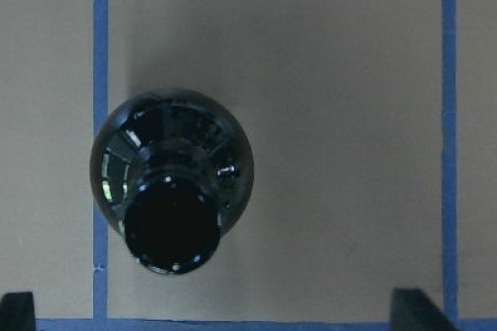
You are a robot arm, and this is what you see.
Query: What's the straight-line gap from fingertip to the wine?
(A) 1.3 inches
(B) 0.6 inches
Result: A
